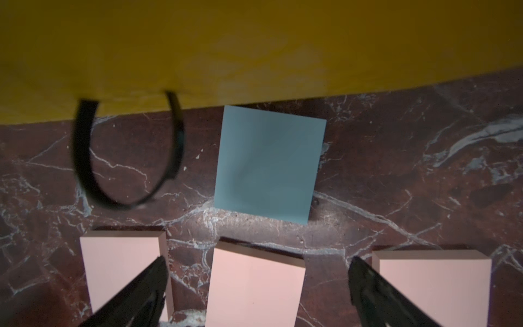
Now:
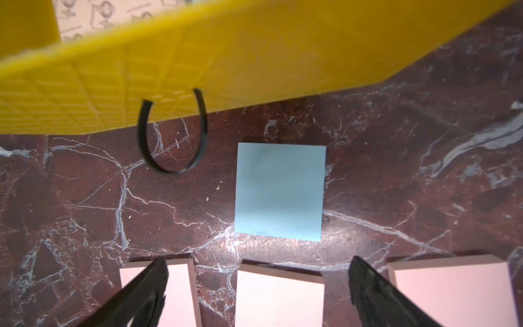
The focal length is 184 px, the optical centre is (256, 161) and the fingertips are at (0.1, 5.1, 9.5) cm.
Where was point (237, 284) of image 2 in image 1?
[213, 262]
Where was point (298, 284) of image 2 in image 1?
[278, 267]
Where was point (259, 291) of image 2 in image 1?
[236, 271]
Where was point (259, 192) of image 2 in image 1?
[245, 166]
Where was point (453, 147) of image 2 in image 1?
[463, 137]
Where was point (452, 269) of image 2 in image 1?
[436, 262]
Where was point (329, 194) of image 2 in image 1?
[322, 175]
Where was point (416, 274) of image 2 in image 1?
[401, 264]
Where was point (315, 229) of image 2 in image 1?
[302, 211]
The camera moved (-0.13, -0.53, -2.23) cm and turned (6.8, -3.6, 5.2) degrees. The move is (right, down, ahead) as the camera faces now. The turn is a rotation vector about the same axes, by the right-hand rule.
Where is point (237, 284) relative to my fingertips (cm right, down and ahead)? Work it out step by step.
In image 1: (213, 262)
Lens distortion: small, but non-square pixels can throw off triangulation
Depth by eye ~ 17.0 cm
Right of the camera ~ -1.8 cm
Down from the camera ~ 10.7 cm
From the fingertips = (right, down, depth) - fingertips = (-1.8, 10.7, 17.0) - (0.1, 5.1, 9.5) = (-1.9, 5.6, 7.5) cm
Would closing now pinch that exact spot? no
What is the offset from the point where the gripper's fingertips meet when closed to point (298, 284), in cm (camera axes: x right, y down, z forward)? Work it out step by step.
In image 1: (278, 267)
Lens distortion: small
With the camera's turn undone = (278, 267) rotated by (-6.8, 3.6, -5.2) degrees = (304, 297)
Shift in y = 297 - 284 = 13 px
Pixels from centre = 297 - 161 = 136 px
Depth = (focal length * move down - pixels from centre * move ahead) / shift = (184 * (-0.53) - 136 * (-2.23)) / 13 = (-97.52 - (-303.28)) / 13 = 205.76 / 13 = 15.8 cm
Right of the camera ~ 3.6 cm
Down from the camera ~ 9.9 cm
From the fingertips = (right, down, depth) - fingertips = (3.6, 9.9, 15.8) - (0.1, 5.1, 9.5) = (3.5, 4.8, 6.3) cm
Would closing now pinch that exact spot? no
